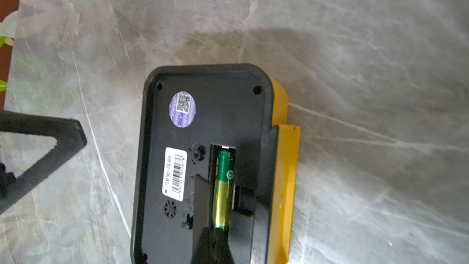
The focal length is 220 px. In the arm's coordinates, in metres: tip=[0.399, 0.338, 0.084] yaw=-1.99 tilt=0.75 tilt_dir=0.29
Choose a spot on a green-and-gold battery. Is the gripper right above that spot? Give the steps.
Green-and-gold battery: pixel (222, 188)
Going straight down, the gripper lands at: (241, 216)
Gap right in the picture ≈ -0.011 m
Gap up in the picture ≈ 0.014 m
Picture right, in the arm's axes = (cos(yaw), sin(yaw)) = (cos(-1.99), sin(-1.99)) = (-0.407, -0.913)
Picture up, in the arm's axes = (-sin(yaw), cos(yaw)) = (0.913, -0.407)
Move = gap right × picture right + gap up × picture up = -0.011 × (-0.407, -0.913) + 0.014 × (0.913, -0.407) = (0.017, 0.004) m
Goal = tip + move = (0.399, 0.338) + (0.017, 0.004) = (0.416, 0.342) m
Length of the move = √(0.017² + 0.004²) = 0.017 m
Lined up (within 0.02 m)? 0.017 < 0.02, so yes
